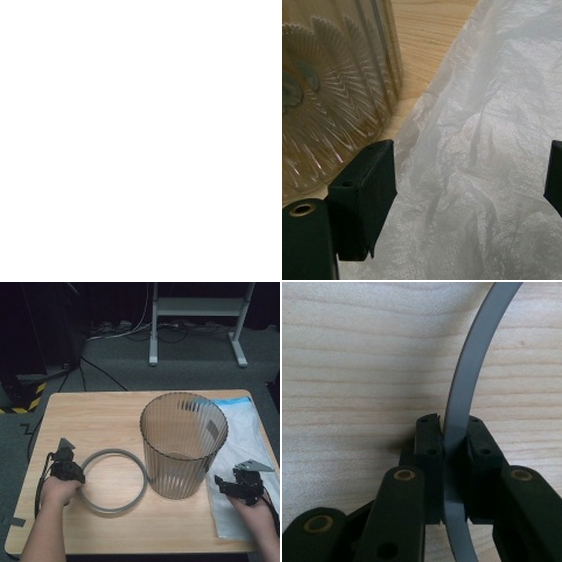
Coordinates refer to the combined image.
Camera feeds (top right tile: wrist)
**Question:** How much distance separates the camera from the white bag seen at column 528, row 117, in inches? Format: JSON
**Answer:** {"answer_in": 5.8}

**Question:** Does the bin seen at column 290, row 99 or pixel column 545, row 109 sit farther from the camera? Format: JSON
**Answer:** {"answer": "pixel column 545, row 109"}

**Question:** Need depth of pixel column 338, row 27 from the camera. [inches] Format: JSON
**Answer:** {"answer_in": 4.1}

